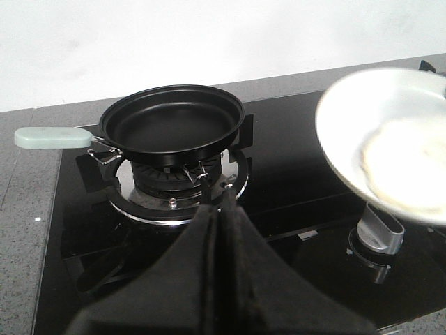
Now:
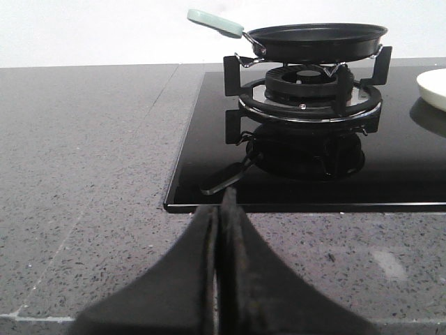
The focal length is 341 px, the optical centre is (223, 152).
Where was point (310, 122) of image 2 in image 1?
[182, 223]
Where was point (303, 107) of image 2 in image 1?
[173, 203]
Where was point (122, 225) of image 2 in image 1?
out of view
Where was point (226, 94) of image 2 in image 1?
[88, 192]
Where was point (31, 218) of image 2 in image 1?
out of view
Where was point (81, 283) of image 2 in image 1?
out of view
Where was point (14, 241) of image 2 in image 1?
out of view
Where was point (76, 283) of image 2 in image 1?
out of view
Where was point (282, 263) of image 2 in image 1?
on the gripper
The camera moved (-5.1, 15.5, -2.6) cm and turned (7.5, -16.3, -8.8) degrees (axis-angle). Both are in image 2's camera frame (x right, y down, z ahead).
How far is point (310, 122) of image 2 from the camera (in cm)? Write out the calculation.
Match in image 1: (182, 223)
Lens distortion: small
With the camera's turn undone = (182, 223) rotated by (-7.5, 16.3, 8.8) degrees = (265, 272)
Shift in y = 272 - 122 = 150 px
Pixels from centre = 272 - 152 = 120 px
Depth = (focal length * move down - pixels from centre * move ahead) / shift = (341 * 15.5 - 120 * (-2.6)) / 150 = (5285.5 - (-312)) / 150 = 5597.5 / 150 = 37.3 cm
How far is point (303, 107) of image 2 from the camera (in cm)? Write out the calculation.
Match in image 1: (173, 203)
Lens distortion: small
With the camera's turn undone = (173, 203) rotated by (-7.5, 16.3, 8.8) degrees = (259, 249)
Shift in y = 249 - 107 = 142 px
Pixels from centre = 249 - 152 = 97 px
Depth = (focal length * move down - pixels from centre * move ahead) / shift = (341 * 15.5 - 97 * (-2.6)) / 142 = (5285.5 - (-252.2)) / 142 = 5537.7 / 142 = 39.0 cm
